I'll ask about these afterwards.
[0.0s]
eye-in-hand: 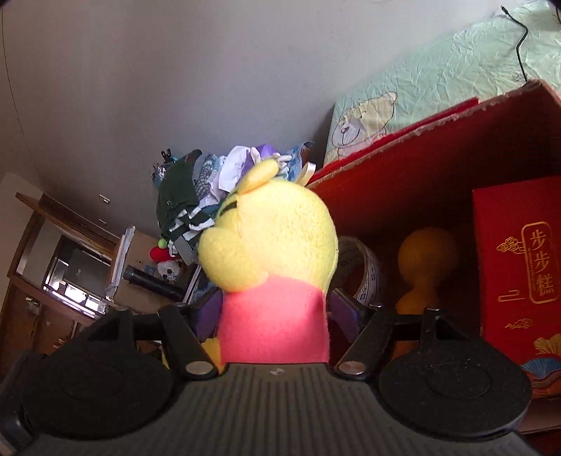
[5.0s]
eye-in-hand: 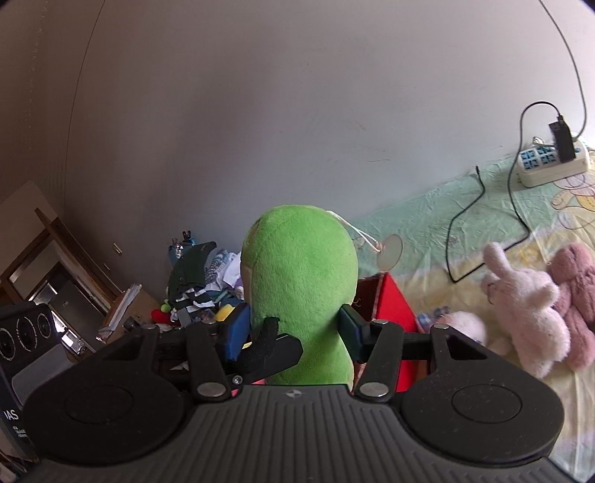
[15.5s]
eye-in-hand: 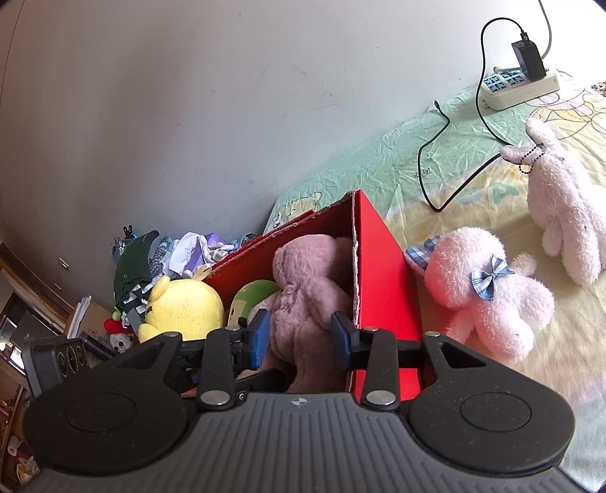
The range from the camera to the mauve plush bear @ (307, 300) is 19.4 cm.
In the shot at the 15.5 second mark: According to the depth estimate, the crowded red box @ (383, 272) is 20.6 cm from the camera.
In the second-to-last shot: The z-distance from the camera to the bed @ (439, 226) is 49.8 cm.
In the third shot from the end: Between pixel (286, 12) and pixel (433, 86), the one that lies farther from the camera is pixel (286, 12).
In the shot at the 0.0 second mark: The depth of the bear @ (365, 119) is 42.5 cm.
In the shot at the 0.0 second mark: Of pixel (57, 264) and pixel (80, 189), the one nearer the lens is pixel (80, 189).
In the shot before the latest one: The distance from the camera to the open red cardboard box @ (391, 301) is 29.2 cm.
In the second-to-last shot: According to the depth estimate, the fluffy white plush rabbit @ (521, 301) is 20.4 cm from the camera.
